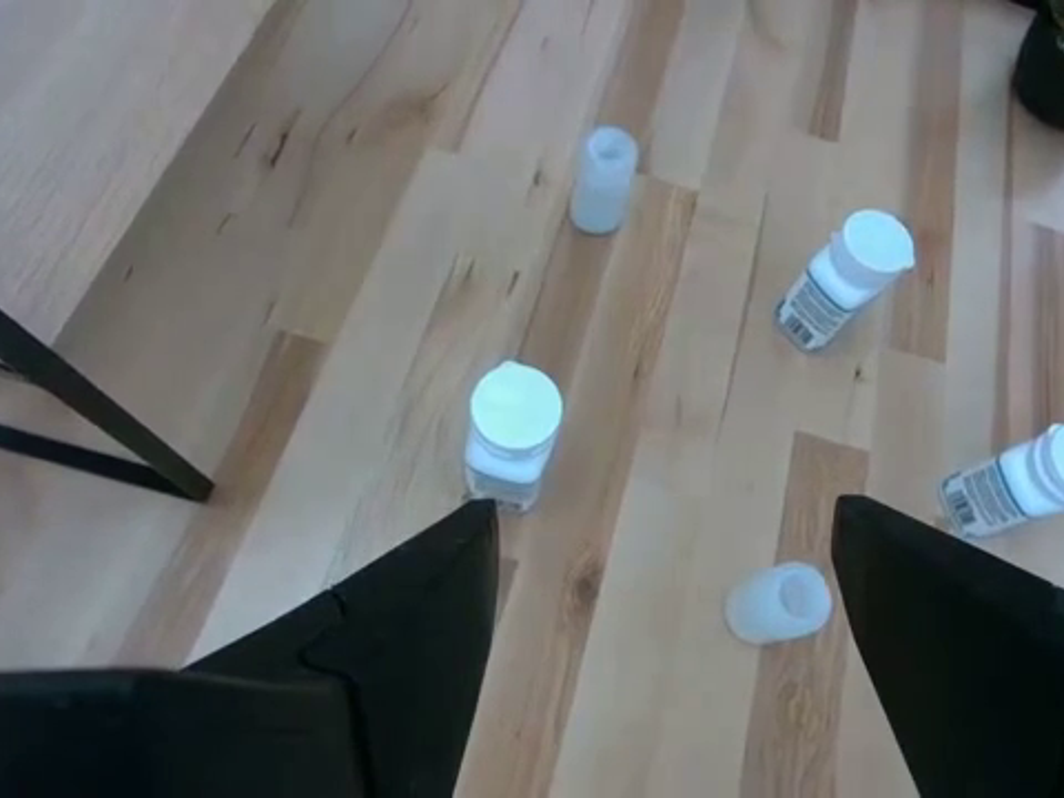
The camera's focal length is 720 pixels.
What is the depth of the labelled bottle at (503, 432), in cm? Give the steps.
True span ≈ 3.6 cm
Edge pixels: (470, 423), (553, 447)
Apparent span = sqrt((553 - 470)^2 + (447 - 423)^2) = 86 px
Depth = focal length * true span / apparent span = 720 * 3.6 / 86 = 30.1 cm
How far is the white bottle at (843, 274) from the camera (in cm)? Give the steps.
True span ≈ 8.7 cm
Edge pixels: (784, 328), (901, 223)
Apparent span = sqrt((901 - 784)^2 + (328 - 223)^2) = 157 px
Depth = focal length * true span / apparent span = 720 * 8.7 / 157 = 39.9 cm
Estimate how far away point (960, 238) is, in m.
0.493
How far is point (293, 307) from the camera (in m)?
0.397
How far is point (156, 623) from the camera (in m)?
0.328
